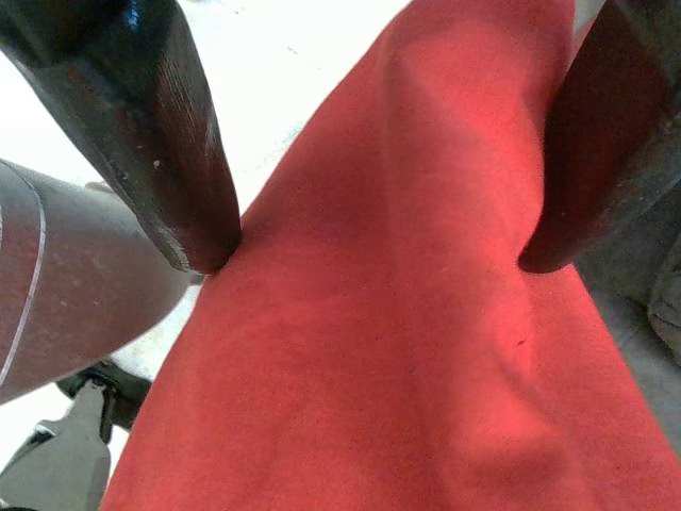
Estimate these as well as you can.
Please report the distance between the lens and the point at (110,248).
1. 32.7cm
2. 17.0cm
3. 62.7cm
-> 2
Estimate depth: the point at (204,366).
1. 13.8cm
2. 5.2cm
3. 8.5cm
-> 3
What depth does the camera see the point at (277,98) at?
1. 8.4cm
2. 32.6cm
3. 64.4cm
4. 16.5cm
-> 3
Estimate how far from the lens the point at (197,203) is.
1. 6.9cm
2. 9.7cm
3. 13.7cm
-> 1
Tell me the distance from the camera to the point at (266,392).
1. 7.8cm
2. 31.9cm
3. 15.8cm
-> 1
What's the depth of the point at (665,448) in this frame?
1. 5.1cm
2. 7.3cm
3. 3.6cm
-> 2
